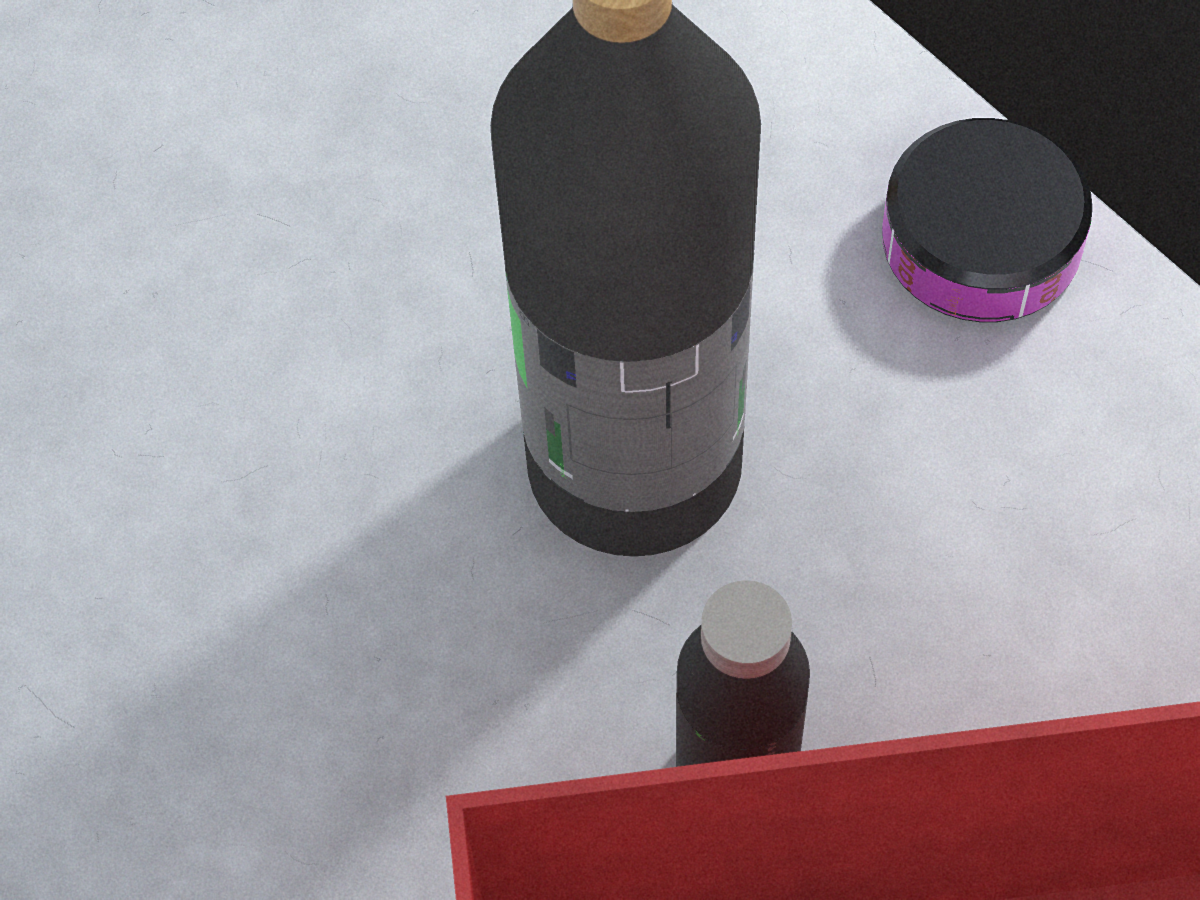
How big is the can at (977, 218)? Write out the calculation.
Real size ~ 8.3 cm
Edges: (885, 205), (1087, 234)
Size in the image = sqrt((1087 - 885)**2 + (234 - 205)**2) = 204 px
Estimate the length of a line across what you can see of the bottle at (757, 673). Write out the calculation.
Real size ~ 4.5 cm
Edges: (677, 673), (809, 673)
Size in the image = 809 - 677 = 132 px
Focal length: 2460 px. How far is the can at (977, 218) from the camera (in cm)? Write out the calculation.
Distance from the camera = focal length * real size / size in the image = 2460 * 8.3 / 204 = 100.1 cm
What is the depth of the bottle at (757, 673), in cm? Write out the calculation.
Distance from the camera = focal length * real size / size in the image = 2460 * 4.5 / 132 = 83.9 cm
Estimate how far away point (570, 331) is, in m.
0.84
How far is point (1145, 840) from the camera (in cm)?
86.7
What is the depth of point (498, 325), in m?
1.03
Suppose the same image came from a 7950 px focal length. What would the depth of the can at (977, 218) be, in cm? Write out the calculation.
Distance from the camera = focal length * real size / size in the image = 7950 * 8.3 / 204 = 323.5 cm
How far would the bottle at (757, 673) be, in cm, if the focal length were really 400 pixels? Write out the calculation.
Distance from the camera = focal length * real size / size in the image = 400 * 4.5 / 132 = 13.6 cm
